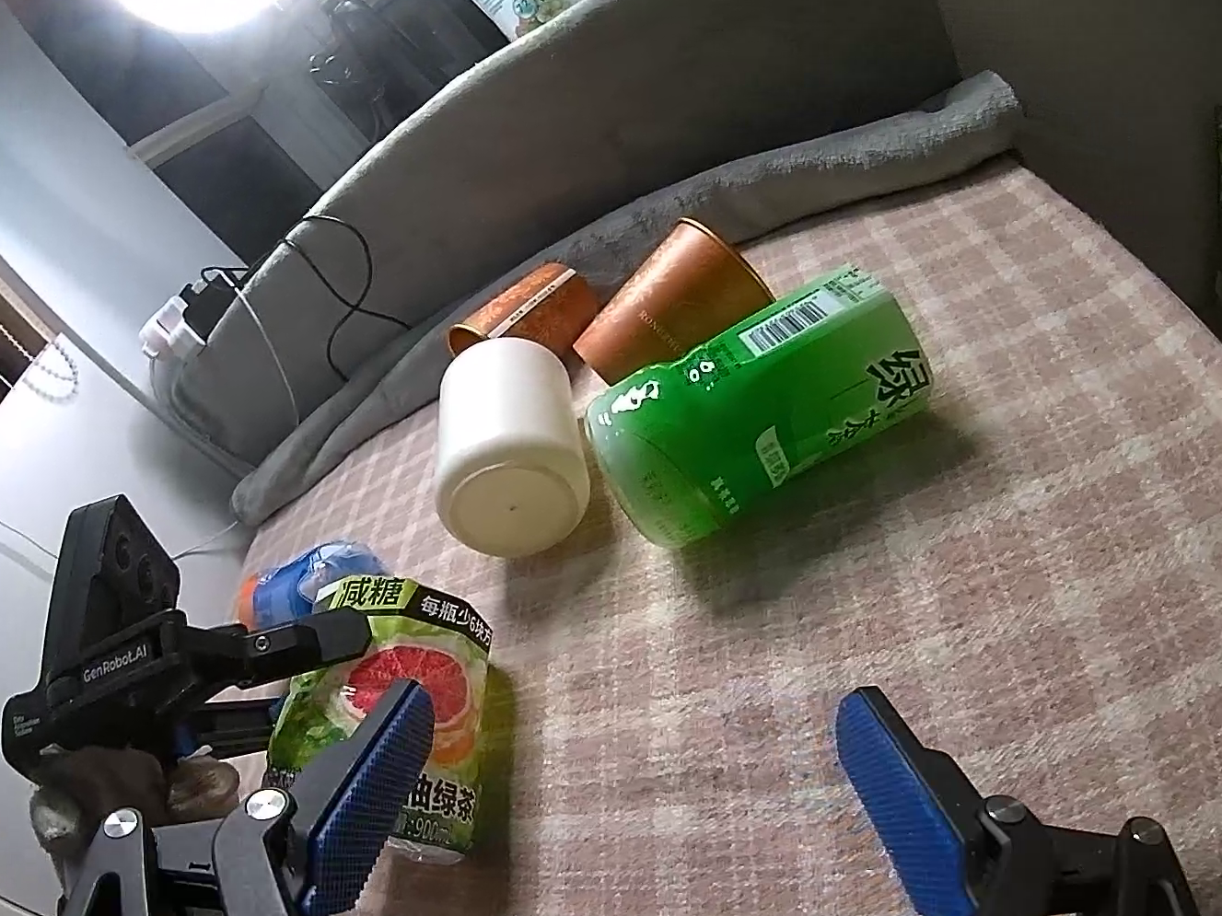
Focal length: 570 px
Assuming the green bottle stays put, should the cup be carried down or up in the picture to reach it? Down.
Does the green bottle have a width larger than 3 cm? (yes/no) Yes.
